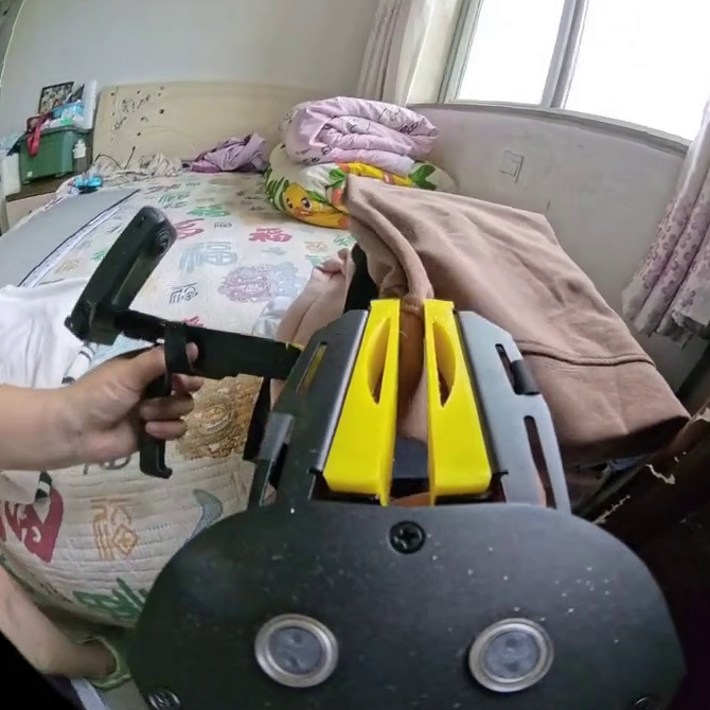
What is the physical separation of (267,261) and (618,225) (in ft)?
3.664

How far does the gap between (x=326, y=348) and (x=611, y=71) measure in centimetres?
153.7

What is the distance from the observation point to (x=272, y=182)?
3.929ft

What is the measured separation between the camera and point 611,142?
1.855 ft

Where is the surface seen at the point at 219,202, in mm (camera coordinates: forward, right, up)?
(1121, -606, 617)

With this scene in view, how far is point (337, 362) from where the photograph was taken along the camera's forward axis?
9.2 cm

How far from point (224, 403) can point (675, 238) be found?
1.133 metres

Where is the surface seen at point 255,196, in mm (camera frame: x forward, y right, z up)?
(1255, -494, 718)

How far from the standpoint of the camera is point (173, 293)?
60.2 cm

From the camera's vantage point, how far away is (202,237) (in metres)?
0.833

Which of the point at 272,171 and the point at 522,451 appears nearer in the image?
the point at 522,451

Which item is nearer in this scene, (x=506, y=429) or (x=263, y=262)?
(x=506, y=429)

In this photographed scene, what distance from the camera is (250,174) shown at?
1.628 metres

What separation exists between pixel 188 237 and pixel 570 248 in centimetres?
132.0

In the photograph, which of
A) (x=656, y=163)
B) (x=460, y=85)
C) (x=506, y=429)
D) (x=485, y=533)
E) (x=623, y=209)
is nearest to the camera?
(x=485, y=533)

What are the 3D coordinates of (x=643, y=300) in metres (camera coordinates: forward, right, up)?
(0.613, 0.866, 0.133)

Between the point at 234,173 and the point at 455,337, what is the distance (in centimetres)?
207.6

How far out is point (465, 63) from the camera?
1151mm

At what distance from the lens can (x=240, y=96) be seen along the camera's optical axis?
1.488 meters

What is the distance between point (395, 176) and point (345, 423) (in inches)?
45.61

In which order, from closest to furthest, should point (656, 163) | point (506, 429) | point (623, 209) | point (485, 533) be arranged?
point (485, 533)
point (506, 429)
point (656, 163)
point (623, 209)

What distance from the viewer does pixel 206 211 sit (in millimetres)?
1026

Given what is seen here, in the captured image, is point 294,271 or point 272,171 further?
point 272,171
